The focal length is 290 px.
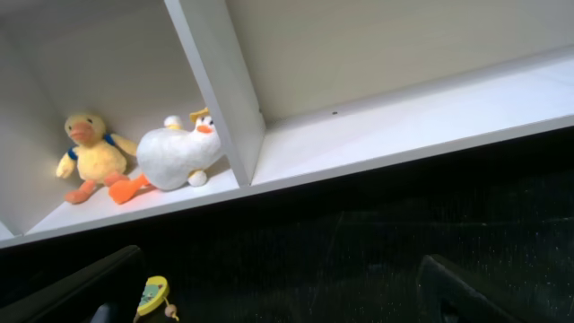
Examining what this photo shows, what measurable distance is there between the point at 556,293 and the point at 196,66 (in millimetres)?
342

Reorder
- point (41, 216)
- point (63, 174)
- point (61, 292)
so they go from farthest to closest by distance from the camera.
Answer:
point (63, 174)
point (41, 216)
point (61, 292)

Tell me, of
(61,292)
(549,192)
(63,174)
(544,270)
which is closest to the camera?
(61,292)

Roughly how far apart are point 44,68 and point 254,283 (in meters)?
0.424

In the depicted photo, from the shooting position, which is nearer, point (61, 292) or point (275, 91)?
point (61, 292)

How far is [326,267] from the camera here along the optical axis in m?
0.306

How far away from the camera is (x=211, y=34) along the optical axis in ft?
0.999

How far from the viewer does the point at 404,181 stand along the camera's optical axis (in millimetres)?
389

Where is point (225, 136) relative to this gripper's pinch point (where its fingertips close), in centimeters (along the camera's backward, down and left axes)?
(-19.4, -5.8, 6.0)

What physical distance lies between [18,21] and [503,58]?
694mm

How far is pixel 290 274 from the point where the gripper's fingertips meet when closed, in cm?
22.9

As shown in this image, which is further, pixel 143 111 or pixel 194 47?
pixel 143 111

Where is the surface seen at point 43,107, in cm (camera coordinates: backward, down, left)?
(-42.8, -8.4, 35.5)

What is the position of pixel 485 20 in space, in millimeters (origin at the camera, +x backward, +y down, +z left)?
(-422, -209, -290)

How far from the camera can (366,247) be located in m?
0.314

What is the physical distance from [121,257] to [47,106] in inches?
18.82

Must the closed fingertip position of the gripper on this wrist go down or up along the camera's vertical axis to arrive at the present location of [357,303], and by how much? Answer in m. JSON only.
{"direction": "down", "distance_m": 0.094}

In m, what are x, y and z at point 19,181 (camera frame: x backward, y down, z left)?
(-0.384, 0.023, 0.350)

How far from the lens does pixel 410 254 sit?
29.0 centimetres

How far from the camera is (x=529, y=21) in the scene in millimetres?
422

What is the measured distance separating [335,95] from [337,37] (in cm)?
8.8

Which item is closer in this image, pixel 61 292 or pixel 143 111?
pixel 61 292

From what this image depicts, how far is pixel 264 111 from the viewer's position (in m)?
0.488

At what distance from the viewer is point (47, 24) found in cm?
39.4

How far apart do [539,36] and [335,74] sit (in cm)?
30.0

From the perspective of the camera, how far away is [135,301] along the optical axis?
0.295 feet

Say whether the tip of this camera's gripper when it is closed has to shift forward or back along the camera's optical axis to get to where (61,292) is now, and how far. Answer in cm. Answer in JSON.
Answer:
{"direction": "back", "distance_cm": 3.2}
